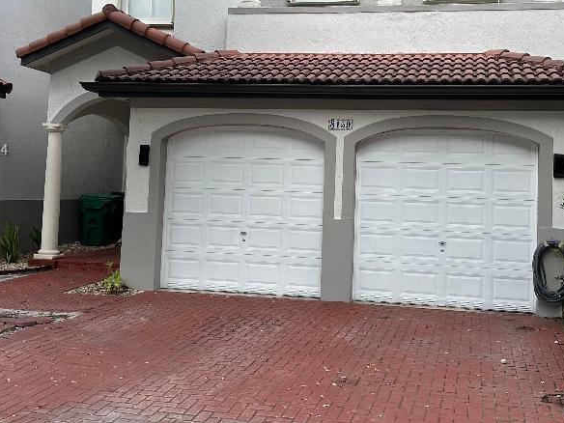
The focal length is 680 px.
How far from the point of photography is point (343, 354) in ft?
24.0

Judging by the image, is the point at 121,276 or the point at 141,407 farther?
the point at 121,276

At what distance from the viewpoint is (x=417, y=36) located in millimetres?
11135

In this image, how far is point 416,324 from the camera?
8.74 meters

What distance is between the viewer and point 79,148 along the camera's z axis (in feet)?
52.6

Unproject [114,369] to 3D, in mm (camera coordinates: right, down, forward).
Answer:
(-1569, 1473, 6671)

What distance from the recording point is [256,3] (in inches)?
467

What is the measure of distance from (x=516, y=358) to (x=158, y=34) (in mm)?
7537

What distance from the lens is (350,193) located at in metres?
9.94

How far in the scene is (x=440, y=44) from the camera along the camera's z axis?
11.0m

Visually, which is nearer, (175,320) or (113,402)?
(113,402)

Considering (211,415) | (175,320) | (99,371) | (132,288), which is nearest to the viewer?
(211,415)

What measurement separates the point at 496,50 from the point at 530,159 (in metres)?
2.33

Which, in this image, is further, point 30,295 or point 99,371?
point 30,295

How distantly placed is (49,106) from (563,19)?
9.06 m

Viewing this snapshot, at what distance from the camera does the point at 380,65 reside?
33.0 ft

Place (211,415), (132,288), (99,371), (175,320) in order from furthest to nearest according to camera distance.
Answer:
(132,288) > (175,320) > (99,371) > (211,415)

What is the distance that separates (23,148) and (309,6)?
284 inches

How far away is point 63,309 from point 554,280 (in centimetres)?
658

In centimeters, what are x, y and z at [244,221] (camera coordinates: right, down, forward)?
(-56, 14, 1047)

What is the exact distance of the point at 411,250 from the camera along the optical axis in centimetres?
977

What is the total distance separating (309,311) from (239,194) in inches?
87.2

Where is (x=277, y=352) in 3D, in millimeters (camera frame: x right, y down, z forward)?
(-36, 1480, 7357)
